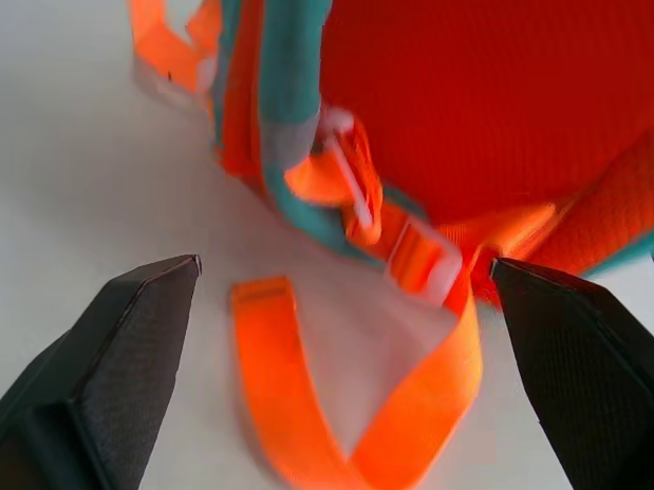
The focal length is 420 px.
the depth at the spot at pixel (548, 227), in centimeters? 14.3 centimeters, roughly.
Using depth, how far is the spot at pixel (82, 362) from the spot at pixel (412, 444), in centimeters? 12.3 centimeters
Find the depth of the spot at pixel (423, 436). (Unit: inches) Depth: 5.8 inches.
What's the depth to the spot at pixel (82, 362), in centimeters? Maybe 5.6 centimeters.
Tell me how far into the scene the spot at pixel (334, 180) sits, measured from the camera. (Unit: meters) Estimated at 0.141 meters.
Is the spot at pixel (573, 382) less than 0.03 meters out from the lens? nope
